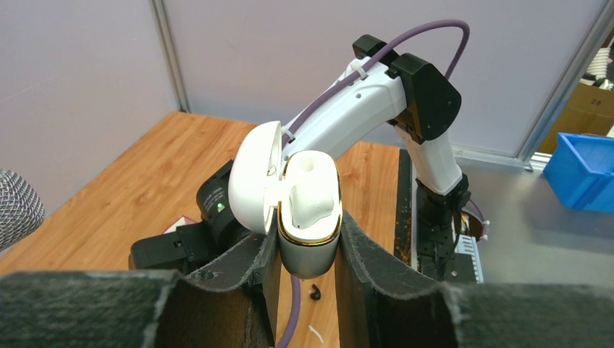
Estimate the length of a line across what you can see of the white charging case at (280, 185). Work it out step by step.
Real size ≈ 4.6 cm
Edges: (241, 146), (337, 241)
Size in the image = √((337 - 241)² + (241 - 146)²) = 135 px
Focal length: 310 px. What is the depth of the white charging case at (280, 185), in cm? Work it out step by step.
Depth = focal length · real size / size in the image = 310 · 4.6 / 135 = 10.6 cm
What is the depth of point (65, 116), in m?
0.65
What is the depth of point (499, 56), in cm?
71.3
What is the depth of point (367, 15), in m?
0.73
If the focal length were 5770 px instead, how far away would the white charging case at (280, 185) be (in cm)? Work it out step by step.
Depth = focal length · real size / size in the image = 5770 · 4.6 / 135 = 196.6 cm
